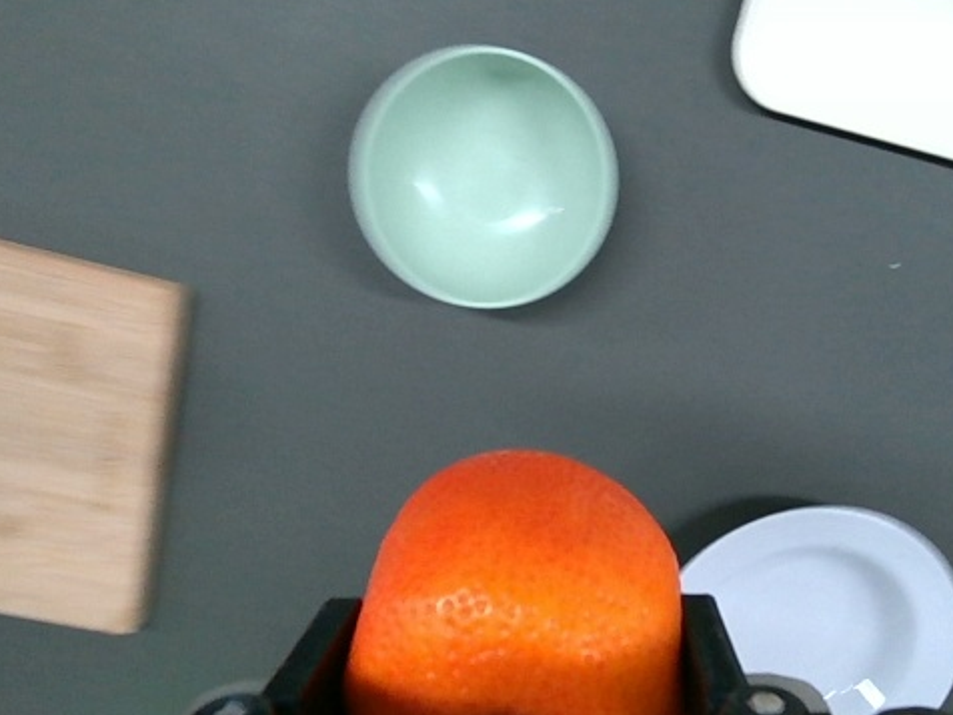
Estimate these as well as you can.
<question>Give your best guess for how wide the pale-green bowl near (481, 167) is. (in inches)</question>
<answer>5.5</answer>
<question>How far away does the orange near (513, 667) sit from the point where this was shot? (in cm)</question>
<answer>12.1</answer>
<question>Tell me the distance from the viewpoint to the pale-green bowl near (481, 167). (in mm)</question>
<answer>448</answer>
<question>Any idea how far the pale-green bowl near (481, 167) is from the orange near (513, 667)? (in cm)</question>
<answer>36.8</answer>
